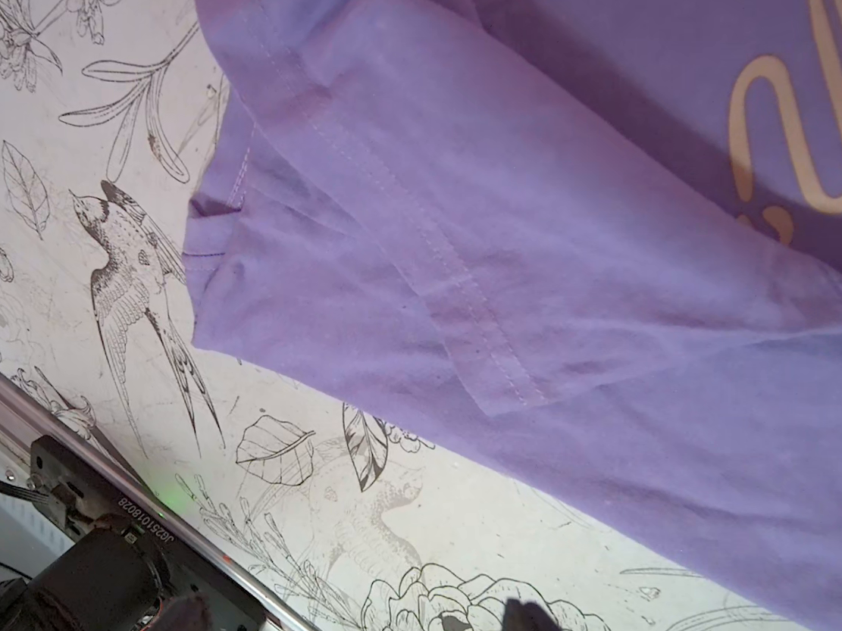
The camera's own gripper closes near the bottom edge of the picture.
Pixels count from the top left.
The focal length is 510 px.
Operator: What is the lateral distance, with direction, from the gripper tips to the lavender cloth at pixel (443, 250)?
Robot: right by 32 millimeters
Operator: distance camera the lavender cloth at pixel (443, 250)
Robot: 192 millimeters
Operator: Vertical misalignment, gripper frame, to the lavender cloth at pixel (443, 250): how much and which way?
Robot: up by 30 millimeters
